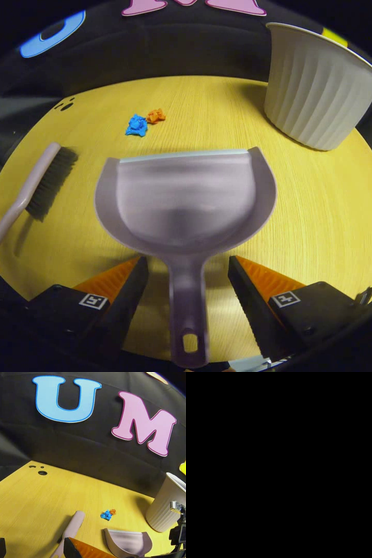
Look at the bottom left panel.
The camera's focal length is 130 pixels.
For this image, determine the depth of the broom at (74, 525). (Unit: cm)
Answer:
~33 cm
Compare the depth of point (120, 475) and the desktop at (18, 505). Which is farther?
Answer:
point (120, 475)
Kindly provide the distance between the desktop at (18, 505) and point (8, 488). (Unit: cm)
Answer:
~13 cm
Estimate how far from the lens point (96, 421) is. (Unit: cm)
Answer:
~60 cm
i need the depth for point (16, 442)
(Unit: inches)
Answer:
~24 in
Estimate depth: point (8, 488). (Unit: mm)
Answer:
~422 mm
